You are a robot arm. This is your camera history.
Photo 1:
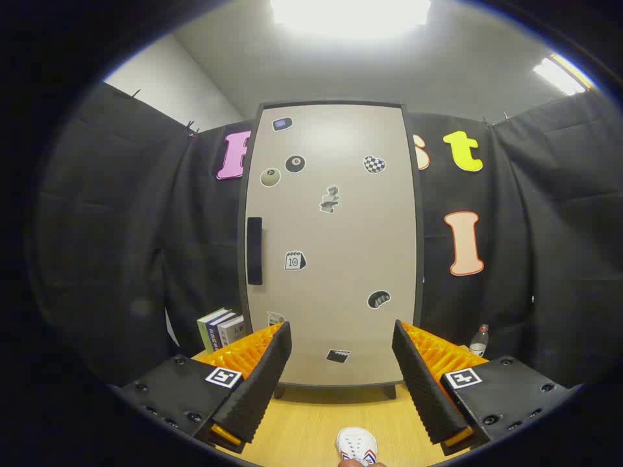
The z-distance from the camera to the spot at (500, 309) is 0.620 meters.
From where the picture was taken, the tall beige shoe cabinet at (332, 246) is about 0.408 meters away.
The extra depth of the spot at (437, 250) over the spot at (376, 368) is 0.365 meters.
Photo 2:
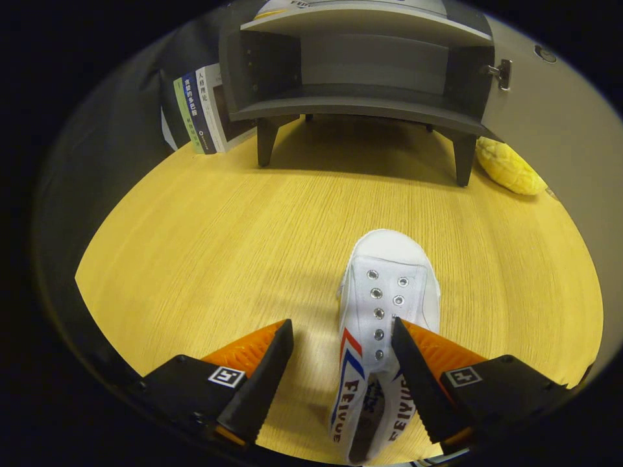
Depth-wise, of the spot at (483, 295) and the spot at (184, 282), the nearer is the spot at (483, 295).
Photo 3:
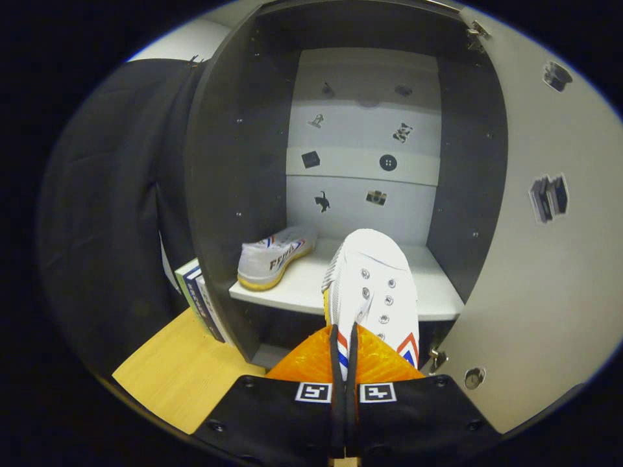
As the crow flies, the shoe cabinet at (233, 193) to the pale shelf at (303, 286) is 0.191 meters.
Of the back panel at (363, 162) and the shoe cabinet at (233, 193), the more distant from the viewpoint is the back panel.
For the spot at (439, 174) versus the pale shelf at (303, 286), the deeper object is the spot at (439, 174).
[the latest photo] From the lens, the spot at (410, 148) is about 0.387 meters away.
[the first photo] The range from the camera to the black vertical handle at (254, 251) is 0.398 meters.
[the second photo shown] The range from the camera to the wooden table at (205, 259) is 0.234 meters.
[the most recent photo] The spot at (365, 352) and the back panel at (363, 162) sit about 0.421 meters from each other.
